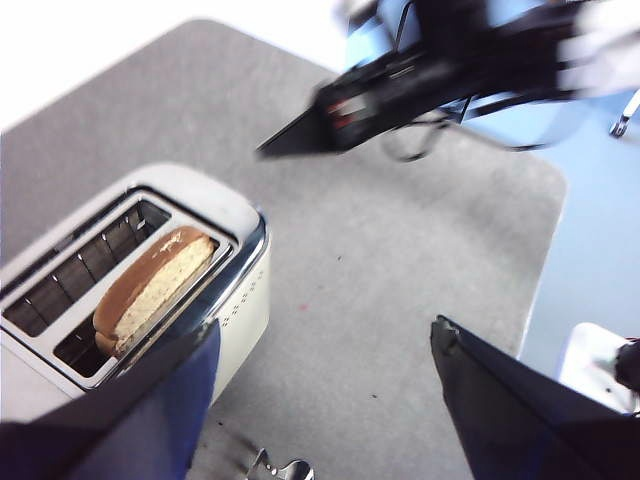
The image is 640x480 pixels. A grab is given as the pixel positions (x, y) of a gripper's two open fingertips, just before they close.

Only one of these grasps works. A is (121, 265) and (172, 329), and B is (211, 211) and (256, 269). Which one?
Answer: A

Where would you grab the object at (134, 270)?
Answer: [[94, 296], [212, 276]]

